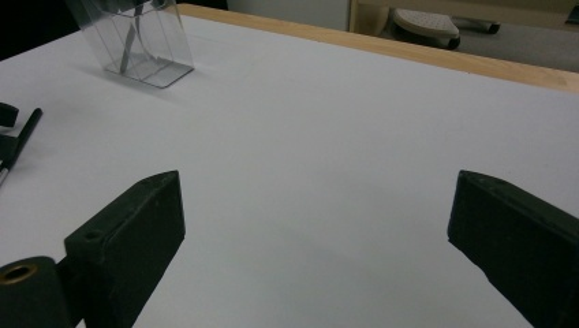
depth to the spot at [493, 309]:
6.7 inches
the spot at [384, 23] compared to the spot at [346, 178], nearer:
the spot at [346, 178]
the spot at [208, 19] z distance from camera:
22.3 inches
the spot at [194, 51] range from camera:
17.0 inches
the spot at [366, 217] distance to camera:
8.6 inches
